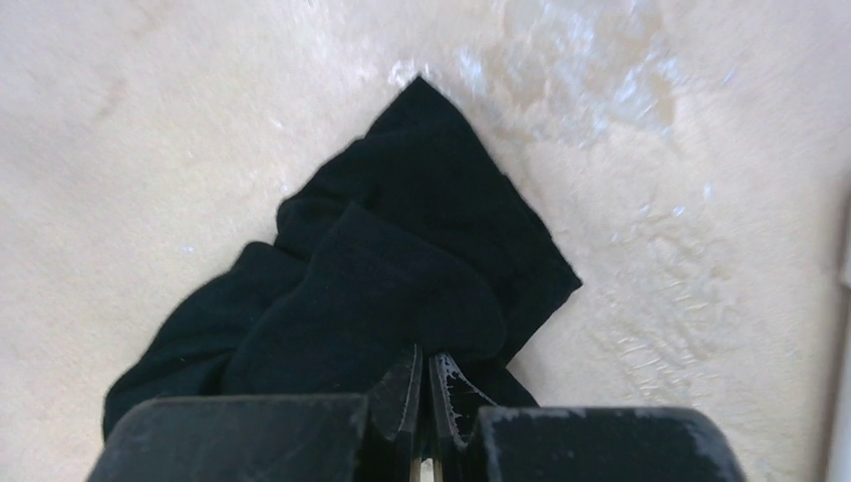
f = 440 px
how far do the fingers have to go forward to get to the cloth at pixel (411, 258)
I need it in meters.
Answer:
0.045 m forward.
Is the cloth left or right of the gripper, and by how much? I need it in meters.
Answer:
Best guess: 0.006 m to the left.
